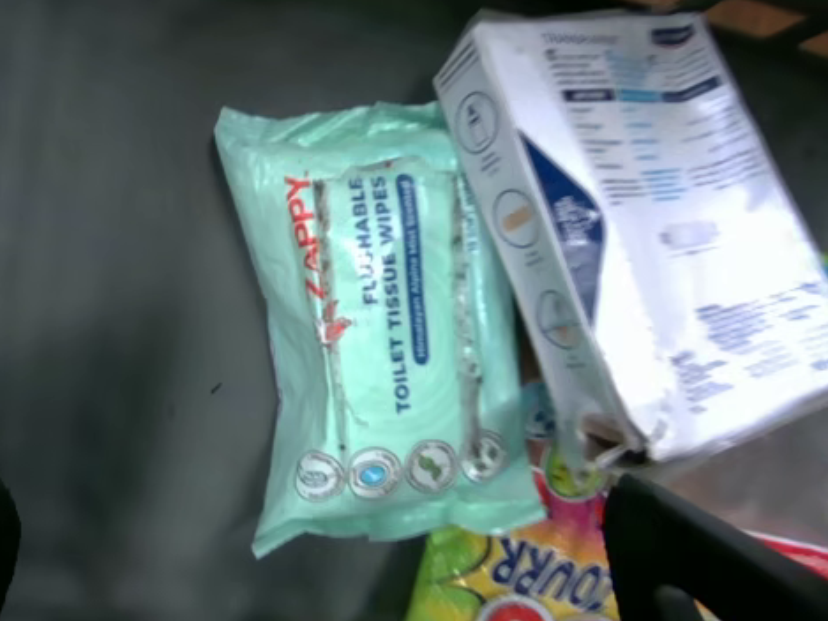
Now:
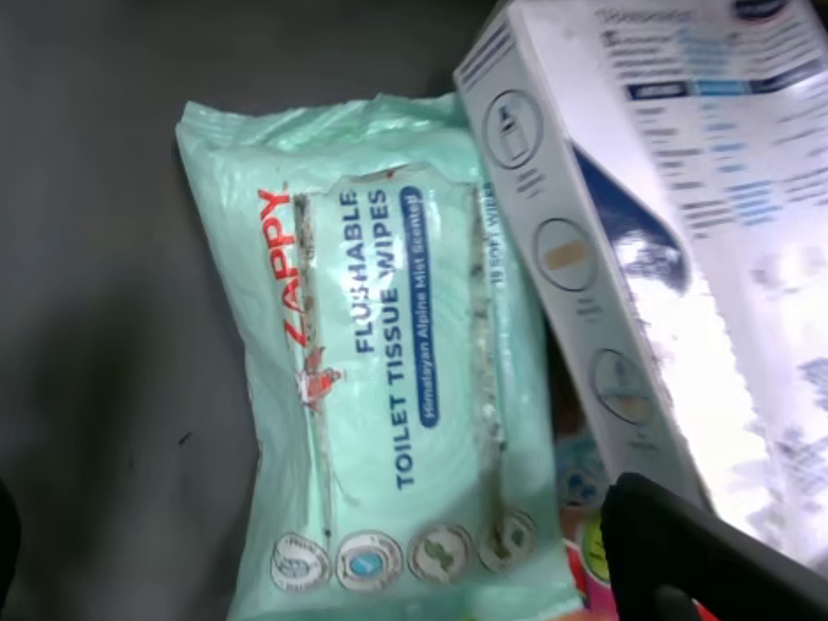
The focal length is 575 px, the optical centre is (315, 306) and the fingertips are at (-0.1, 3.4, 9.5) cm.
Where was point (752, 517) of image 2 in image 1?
[648, 407]
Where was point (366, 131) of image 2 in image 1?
[367, 131]
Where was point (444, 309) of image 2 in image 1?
[431, 271]
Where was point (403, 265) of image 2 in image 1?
[399, 235]
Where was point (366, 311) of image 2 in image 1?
[370, 271]
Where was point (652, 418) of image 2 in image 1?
[580, 342]
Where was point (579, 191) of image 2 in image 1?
[526, 168]
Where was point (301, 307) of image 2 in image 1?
[319, 268]
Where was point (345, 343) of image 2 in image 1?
[354, 297]
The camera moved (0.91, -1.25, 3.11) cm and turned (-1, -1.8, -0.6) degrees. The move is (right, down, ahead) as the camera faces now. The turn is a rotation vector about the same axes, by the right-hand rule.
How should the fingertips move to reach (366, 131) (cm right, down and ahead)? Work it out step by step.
Same point in image 1: (367, 131)
Lens distortion: small
Corrected for the turn = (367, 131) rotated by (1, 1.8, 0.6) degrees = (388, 120)
Parallax in x = 388 − 366 = 22 px
Pixels from centre = 388 − 315 = 73 px
Depth = (focal length × move right − pixels from centre × move ahead) ÷ parallax = (575 × 0.91 − 73 × 3.11) ÷ 22 = (523.25 − 227.03) ÷ 22 = 296.22 ÷ 22 = 13.5 cm
Right of the camera = (x − centre x) × depth ÷ focal length = (366 − 315) × 13.5 ÷ 575 = 1.2 cm
Down from the camera = (y − centre y) × depth ÷ focal length = (131 − 306) × 13.5 ÷ 575 = -4.1 cm
From the fingertips = (right, down, depth) − fingertips = (1.2, -4.1, 13.5) − (-0.1, 3.4, 9.5) = (1.3, -7.5, 4.0) cm
Between the fingers? no
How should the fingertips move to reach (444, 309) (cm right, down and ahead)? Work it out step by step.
Same point in image 1: (431, 271)
Lens distortion: small
Corrected for the turn = (431, 271) rotated by (1, 1.8, 0.6) degrees = (450, 262)
Parallax in y = 262 − 309 = -47 px
Pixels from centre = 262 − 306 = -44 px
Depth = (focal length × move down − pixels from centre × move ahead) ÷ parallax = (575 × (-1.25) − (-44) × 3.11) ÷ (-47) = (-718.75 − (-136.84)) ÷ (-47) = -581.91 ÷ (-47) = 12.4 cm
Right of the camera = (x − centre x) × depth ÷ focal length = (444 − 315) × 12.4 ÷ 575 = 2.8 cm
Down from the camera = (y − centre y) × depth ÷ focal length = (309 − 306) × 12.4 ÷ 575 = 0.1 cm
From the fingertips = (right, down, depth) − fingertips = (2.8, 0.1, 12.4) − (-0.1, 3.4, 9.5) = (2.9, -3.3, 2.9) cm
Between the fingers? no
